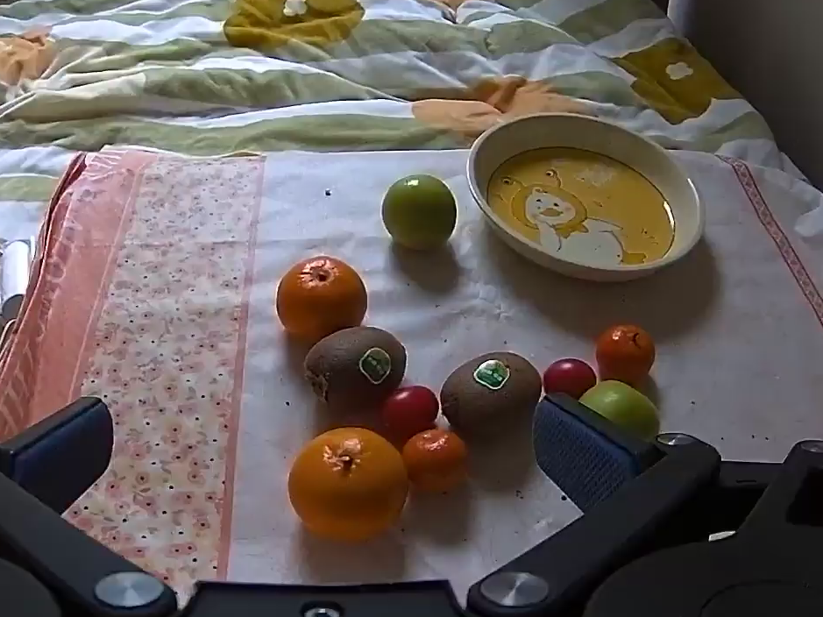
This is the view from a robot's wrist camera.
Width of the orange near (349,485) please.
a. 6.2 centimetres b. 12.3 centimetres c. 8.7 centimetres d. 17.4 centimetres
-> a.
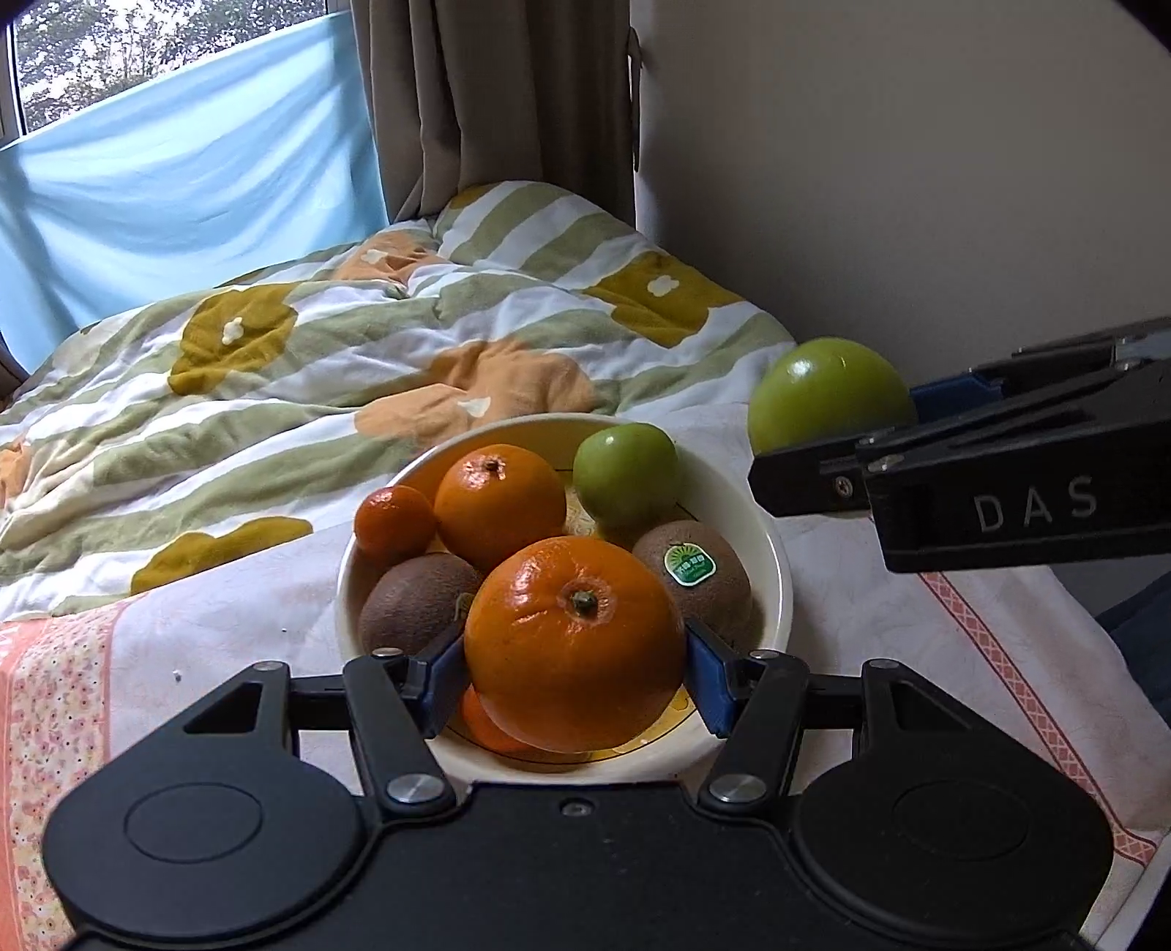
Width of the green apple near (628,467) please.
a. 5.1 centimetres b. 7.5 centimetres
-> a.
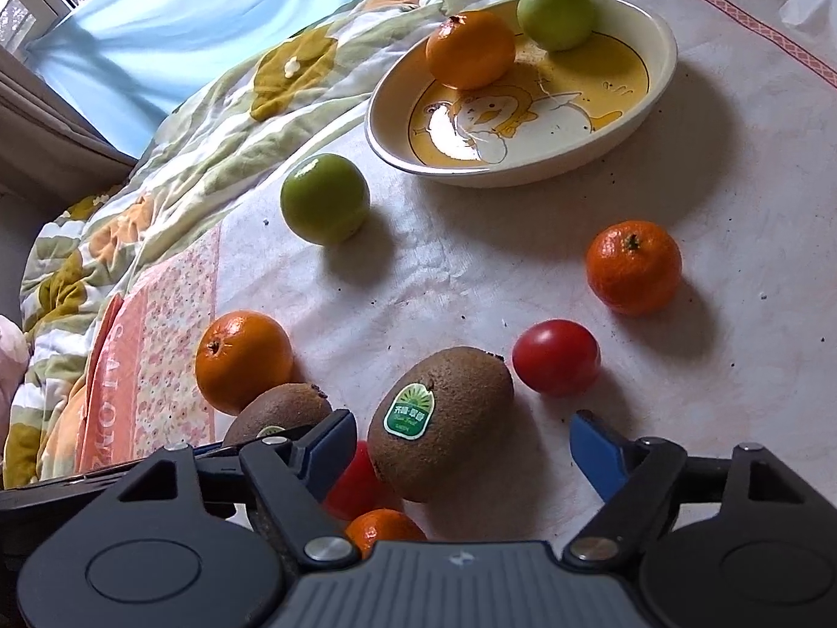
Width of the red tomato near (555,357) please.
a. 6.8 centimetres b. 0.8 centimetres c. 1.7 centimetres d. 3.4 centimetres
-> d.
